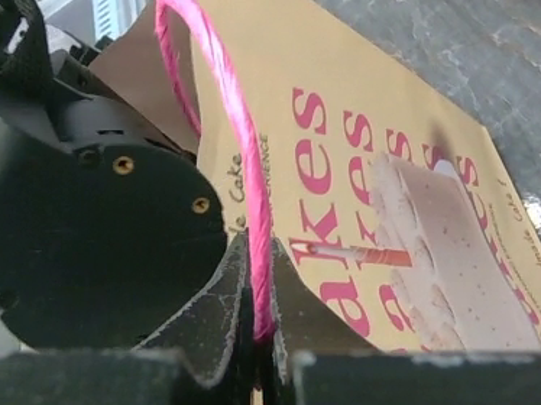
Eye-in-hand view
<question>If you stretched a string from the point at 174,256 straight to the point at 133,342, how long would it be, in inches? Leave out the unit.</question>
<answer>0.9</answer>
<question>Is the separation between the point at 265,263 and the camera under 10 inches? Return a boolean.</question>
<answer>True</answer>
<question>Range to the point at 133,342, in inches? Leave out the unit.</question>
<answer>5.5</answer>
